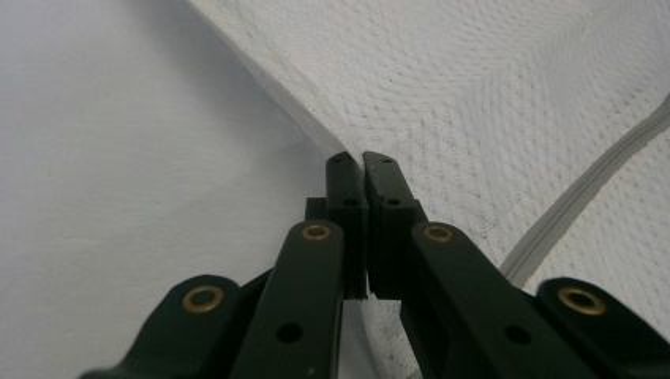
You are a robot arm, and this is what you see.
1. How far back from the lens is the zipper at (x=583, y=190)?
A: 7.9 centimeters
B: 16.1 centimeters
B
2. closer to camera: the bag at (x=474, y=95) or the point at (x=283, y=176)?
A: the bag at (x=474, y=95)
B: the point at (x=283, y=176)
B
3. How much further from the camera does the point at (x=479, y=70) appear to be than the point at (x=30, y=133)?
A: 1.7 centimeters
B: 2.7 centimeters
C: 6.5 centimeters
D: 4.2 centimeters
C
